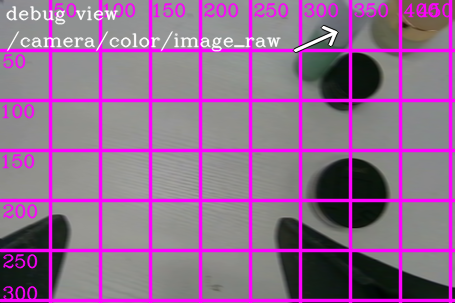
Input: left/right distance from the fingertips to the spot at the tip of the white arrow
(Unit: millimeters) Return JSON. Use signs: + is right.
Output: {"right_mm": 116}
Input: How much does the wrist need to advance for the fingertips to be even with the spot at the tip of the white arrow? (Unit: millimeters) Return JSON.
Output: {"result_mm": 173}
